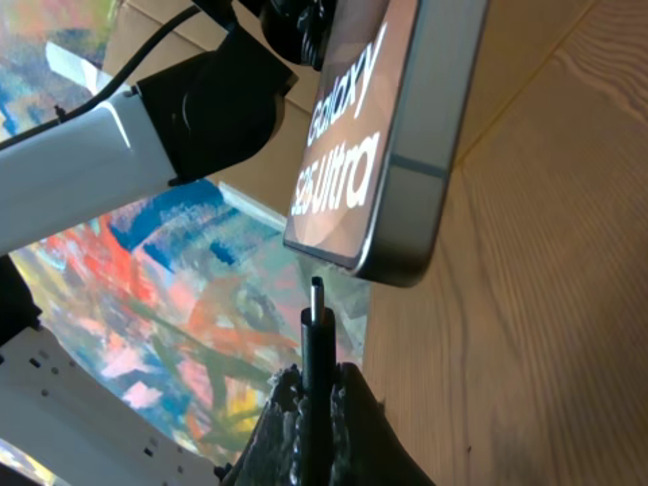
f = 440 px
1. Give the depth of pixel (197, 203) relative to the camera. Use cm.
86.8 cm
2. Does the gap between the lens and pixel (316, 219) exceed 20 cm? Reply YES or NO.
NO
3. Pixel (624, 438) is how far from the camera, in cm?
25.1 cm
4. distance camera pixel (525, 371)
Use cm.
34.8 cm
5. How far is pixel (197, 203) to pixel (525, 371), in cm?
68.7 cm
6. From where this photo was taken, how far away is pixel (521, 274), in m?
0.421 m
